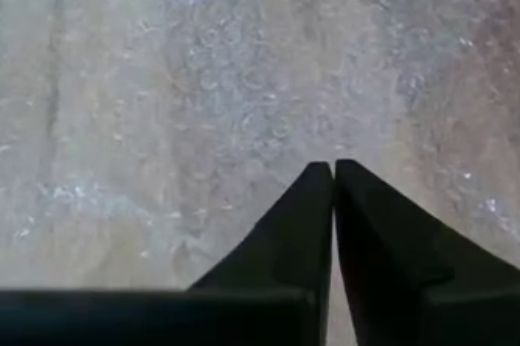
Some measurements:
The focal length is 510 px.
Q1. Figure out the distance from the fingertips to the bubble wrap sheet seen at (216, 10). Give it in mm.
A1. 137

